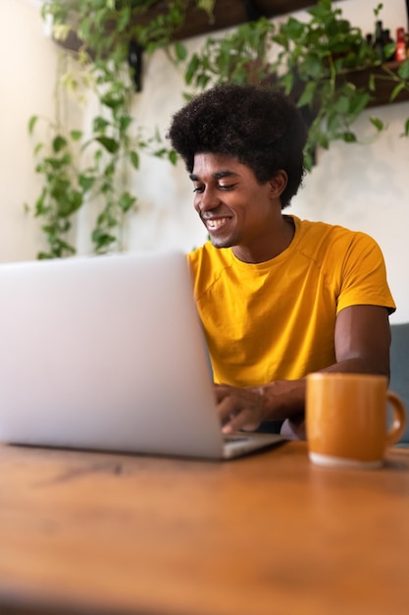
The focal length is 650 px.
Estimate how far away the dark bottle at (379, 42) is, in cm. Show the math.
Edges: (377, 20), (382, 59)
Real size: about 13.8 cm
Apparent size = sqrt((382 - 377)^2 + (59 - 20)^2) = 39 px
Depth = focal length * real size / apparent size = 650 * 13.8 / 39 = 230.0 cm
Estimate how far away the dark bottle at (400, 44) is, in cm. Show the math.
Edges: (399, 27), (401, 61)
Real size: about 11.5 cm
Apparent size = sqrt((401 - 399)^2 + (61 - 27)^2) = 34 px
Depth = focal length * real size / apparent size = 650 * 11.5 / 34 = 219.9 cm
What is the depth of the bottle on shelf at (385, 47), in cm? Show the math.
Edges: (386, 28), (389, 61)
Real size: about 11.0 cm
Apparent size = sqrt((389 - 386)^2 + (61 - 28)^2) = 33 px
Depth = focal length * real size / apparent size = 650 * 11.0 / 33 = 216.7 cm
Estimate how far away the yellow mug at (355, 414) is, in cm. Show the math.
Edges: (305, 422), (405, 422)
Real size: about 10.3 cm
Apparent size = 405 - 305 = 100 px
Depth = focal length * real size / apparent size = 650 * 10.3 / 100 = 67.0 cm
